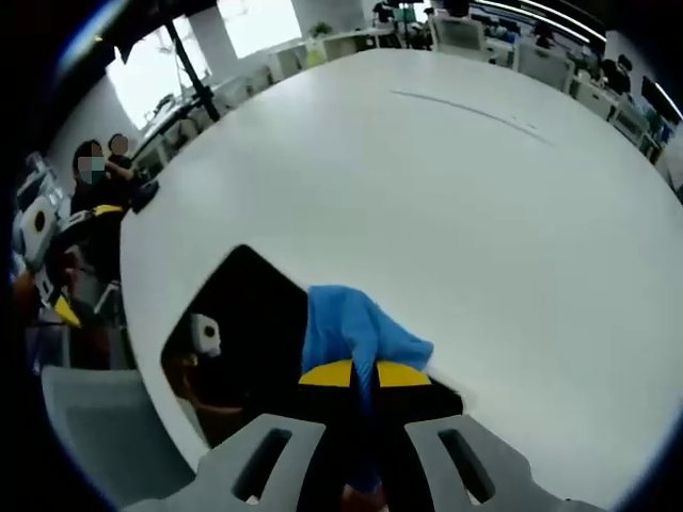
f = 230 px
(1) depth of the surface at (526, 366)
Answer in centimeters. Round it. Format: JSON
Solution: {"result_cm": 11}
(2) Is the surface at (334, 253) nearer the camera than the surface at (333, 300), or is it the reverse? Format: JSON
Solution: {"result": "surface at (333, 300)"}
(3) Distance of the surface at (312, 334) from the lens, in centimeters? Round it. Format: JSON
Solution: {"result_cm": 13}
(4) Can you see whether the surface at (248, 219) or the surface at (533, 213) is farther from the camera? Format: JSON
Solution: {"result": "surface at (248, 219)"}
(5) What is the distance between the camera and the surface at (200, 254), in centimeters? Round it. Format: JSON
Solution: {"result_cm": 21}
